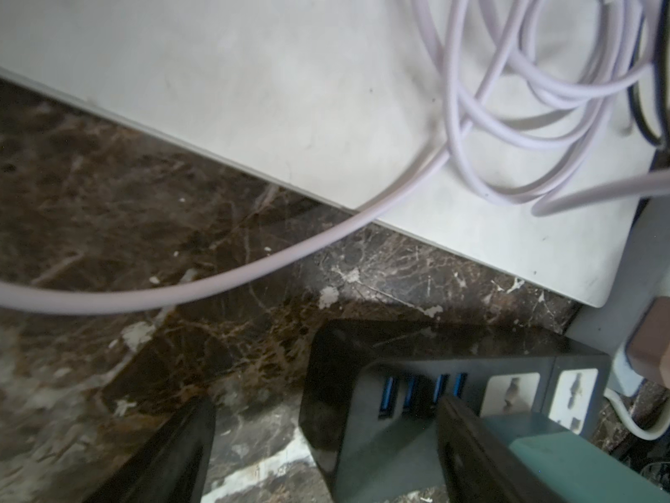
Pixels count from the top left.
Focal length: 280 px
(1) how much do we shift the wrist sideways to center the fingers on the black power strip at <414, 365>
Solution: Around 30mm to the right.
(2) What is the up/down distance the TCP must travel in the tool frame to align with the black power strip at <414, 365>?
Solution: Approximately 16mm up.
